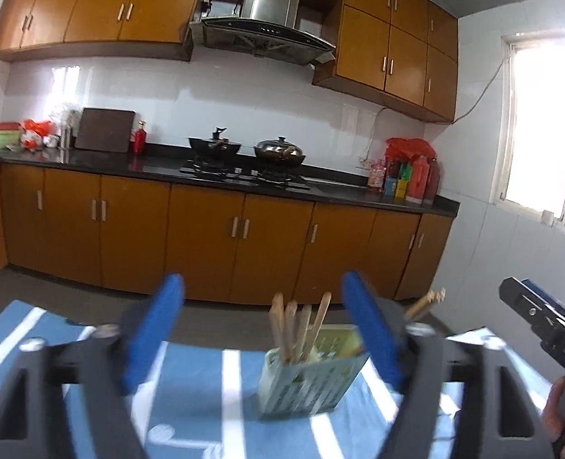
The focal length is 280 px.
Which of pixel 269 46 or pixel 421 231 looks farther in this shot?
pixel 421 231

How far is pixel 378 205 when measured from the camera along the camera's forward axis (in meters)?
1.604

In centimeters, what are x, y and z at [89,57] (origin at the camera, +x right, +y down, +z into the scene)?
(-137.5, -121.6, 134.4)

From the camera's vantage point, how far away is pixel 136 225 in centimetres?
129.4

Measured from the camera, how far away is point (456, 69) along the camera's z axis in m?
1.663

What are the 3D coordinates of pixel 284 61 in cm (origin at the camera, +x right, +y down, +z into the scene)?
(3.1, -119.0, 171.7)

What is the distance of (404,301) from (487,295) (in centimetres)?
70.0

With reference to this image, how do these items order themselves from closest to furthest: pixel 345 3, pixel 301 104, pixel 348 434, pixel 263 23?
pixel 348 434 < pixel 263 23 < pixel 345 3 < pixel 301 104

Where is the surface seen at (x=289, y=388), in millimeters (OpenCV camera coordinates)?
(11, 206, 317)

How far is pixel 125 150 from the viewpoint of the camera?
5.191 feet

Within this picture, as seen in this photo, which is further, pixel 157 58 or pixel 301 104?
pixel 301 104

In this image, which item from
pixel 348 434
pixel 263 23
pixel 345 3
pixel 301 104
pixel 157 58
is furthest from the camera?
pixel 301 104

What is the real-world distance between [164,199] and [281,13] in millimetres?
1313

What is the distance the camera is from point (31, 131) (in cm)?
125.2

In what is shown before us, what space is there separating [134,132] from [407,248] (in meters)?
2.029

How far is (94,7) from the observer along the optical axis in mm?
956

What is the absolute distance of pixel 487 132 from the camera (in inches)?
59.17

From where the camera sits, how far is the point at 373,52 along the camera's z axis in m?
1.483

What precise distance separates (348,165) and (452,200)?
88.1cm

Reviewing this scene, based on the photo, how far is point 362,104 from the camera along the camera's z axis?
1959 millimetres

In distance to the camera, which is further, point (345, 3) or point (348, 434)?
point (345, 3)

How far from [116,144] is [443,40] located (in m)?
2.591

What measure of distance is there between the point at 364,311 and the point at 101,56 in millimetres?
2179
